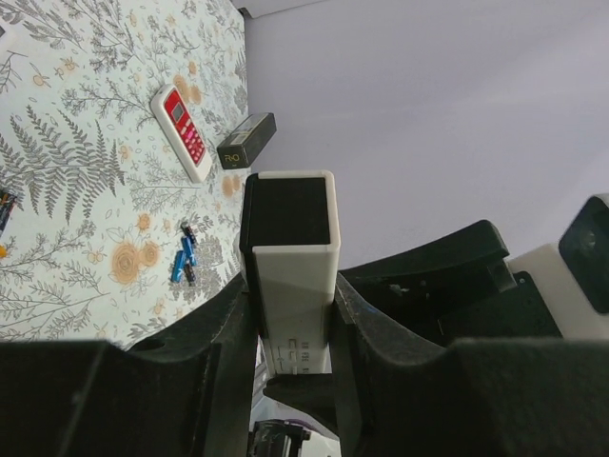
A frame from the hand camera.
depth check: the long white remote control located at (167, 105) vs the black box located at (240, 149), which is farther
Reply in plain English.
Looks like the black box.
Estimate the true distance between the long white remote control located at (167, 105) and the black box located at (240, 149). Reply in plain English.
The distance is about 163mm.
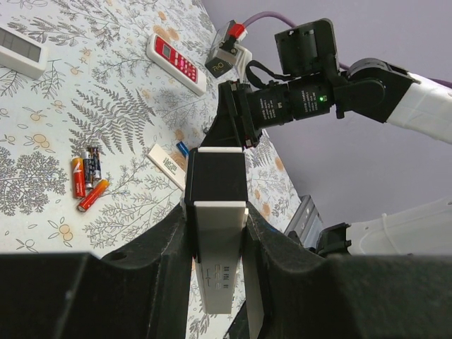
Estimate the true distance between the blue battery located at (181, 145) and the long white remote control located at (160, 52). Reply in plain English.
The distance is about 166mm.
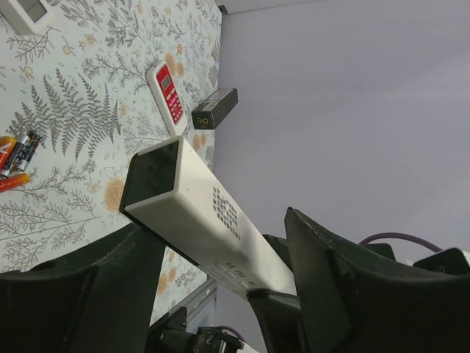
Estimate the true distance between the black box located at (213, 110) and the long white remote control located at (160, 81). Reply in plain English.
The distance is about 166mm.
